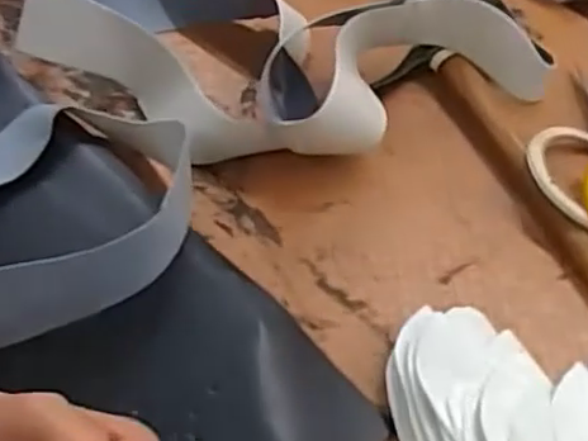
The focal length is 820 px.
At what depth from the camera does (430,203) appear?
56.5 centimetres

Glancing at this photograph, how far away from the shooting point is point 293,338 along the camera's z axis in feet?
1.622

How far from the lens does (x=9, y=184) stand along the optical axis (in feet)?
1.648

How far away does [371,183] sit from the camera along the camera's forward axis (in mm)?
569

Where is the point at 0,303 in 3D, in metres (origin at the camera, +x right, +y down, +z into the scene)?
(-0.156, 0.044, 0.429)

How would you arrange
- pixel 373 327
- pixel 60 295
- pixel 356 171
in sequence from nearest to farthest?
pixel 60 295
pixel 373 327
pixel 356 171

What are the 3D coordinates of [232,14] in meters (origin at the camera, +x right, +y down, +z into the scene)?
(-0.049, -0.165, 0.646)

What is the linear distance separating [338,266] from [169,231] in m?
0.117

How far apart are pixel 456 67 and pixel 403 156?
92mm

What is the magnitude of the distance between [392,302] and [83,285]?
0.190 m

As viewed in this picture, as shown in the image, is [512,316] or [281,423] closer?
[281,423]

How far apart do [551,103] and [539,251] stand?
13.1cm

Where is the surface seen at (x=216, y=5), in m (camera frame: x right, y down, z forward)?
(-0.062, -0.171, 0.643)

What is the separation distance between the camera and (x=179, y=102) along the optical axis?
569mm

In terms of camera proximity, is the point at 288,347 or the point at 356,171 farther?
the point at 356,171

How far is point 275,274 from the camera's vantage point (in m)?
0.526

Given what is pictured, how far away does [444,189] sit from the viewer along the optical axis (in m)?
0.574

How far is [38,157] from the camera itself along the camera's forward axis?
1.673ft

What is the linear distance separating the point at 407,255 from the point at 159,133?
180mm

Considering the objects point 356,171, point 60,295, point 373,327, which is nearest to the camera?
point 60,295

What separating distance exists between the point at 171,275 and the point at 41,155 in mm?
115

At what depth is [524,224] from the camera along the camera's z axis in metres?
0.564

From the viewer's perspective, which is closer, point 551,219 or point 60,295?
point 60,295
